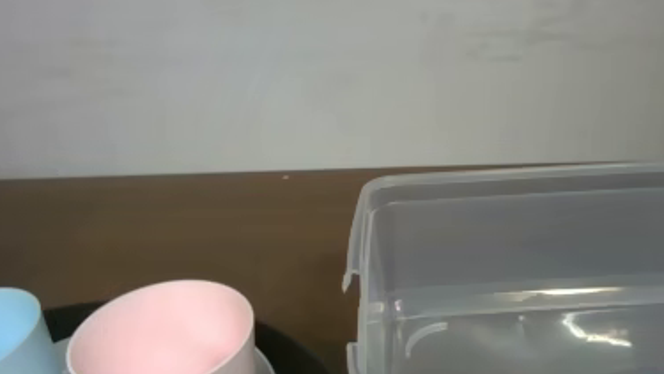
Work out how far the spot at pixel (542, 282) is from the camera's viewpoint.
A: 0.18 meters B: 0.38 meters
B
Please report how much more distance separates the camera from the spot at pixel (404, 45) than from the spot at pixel (333, 332).
A: 0.10 meters B: 0.39 meters C: 0.19 meters D: 0.05 meters
C
Can you tell me whether the spot at pixel (121, 293) or the spot at pixel (264, 77) is closer to the camera?
A: the spot at pixel (121, 293) B: the spot at pixel (264, 77)
A
please estimate depth for the spot at pixel (457, 34)
A: 0.57 meters B: 1.19 meters
A
